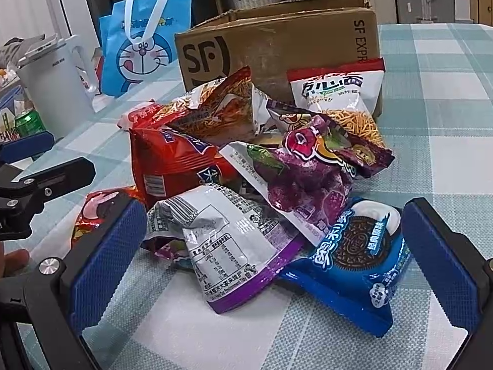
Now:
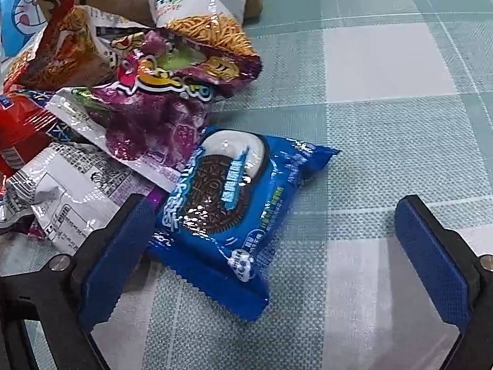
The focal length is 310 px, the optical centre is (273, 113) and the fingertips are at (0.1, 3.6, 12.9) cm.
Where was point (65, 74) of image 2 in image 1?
[217, 129]
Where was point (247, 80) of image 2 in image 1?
[380, 167]
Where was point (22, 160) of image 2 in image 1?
[165, 189]
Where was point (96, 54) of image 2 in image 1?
[250, 120]
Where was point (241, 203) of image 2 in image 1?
[382, 251]
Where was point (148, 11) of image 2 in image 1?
[291, 95]
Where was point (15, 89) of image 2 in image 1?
[168, 129]
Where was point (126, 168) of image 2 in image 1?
[279, 217]
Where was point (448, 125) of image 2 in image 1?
out of view
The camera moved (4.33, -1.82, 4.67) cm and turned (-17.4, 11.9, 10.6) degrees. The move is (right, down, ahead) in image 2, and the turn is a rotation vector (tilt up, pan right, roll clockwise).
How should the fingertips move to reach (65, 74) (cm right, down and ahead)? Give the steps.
In image 1: (217, 129)
Lens distortion: too large to triangulate
Depth by eye ≈ 16.5 cm
Right of the camera ≈ -13.4 cm
Down from the camera ≈ -2.5 cm
Offset = (right, down, depth) - fingertips = (-13.4, -2.5, 16.5) - (0.1, 3.6, 12.9) = (-13.5, -6.1, 3.6) cm
Between the fingers? no
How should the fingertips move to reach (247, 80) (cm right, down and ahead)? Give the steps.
In image 1: (380, 167)
Lens distortion: too large to triangulate
Depth by eye ≈ 15.9 cm
Right of the camera = (x - centre x) × depth / focal length = (247 - 273) × 15.9 / 310 = -1.3 cm
Down from the camera = (y - centre y) × depth / focal length = (80 - 113) × 15.9 / 310 = -1.7 cm
Offset = (right, down, depth) - fingertips = (-1.3, -1.7, 15.9) - (0.1, 3.6, 12.9) = (-1.4, -5.3, 3.0) cm
Between the fingers? no
